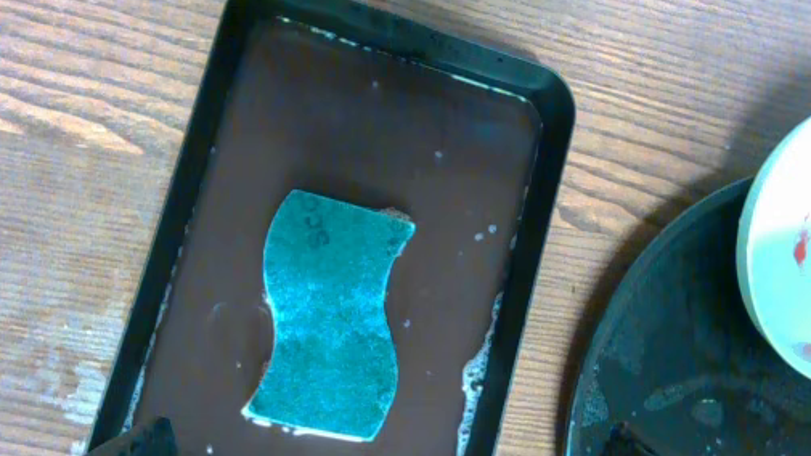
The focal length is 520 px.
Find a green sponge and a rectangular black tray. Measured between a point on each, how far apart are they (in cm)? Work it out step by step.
Green sponge: at (331, 313), depth ≈ 28.2 cm
Rectangular black tray: at (203, 185), depth ≈ 27.4 cm
Difference in the image plane ≈ 9.6 cm
Depth difference = 28.2 − 27.4 = 0.8 cm
Straight-line distance = √(difference in the image plane² + depth difference²) = √(9.6² + 0.8²) = 9.6 cm
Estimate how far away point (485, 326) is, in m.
0.294
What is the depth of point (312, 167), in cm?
28.4
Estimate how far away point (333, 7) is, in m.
0.267
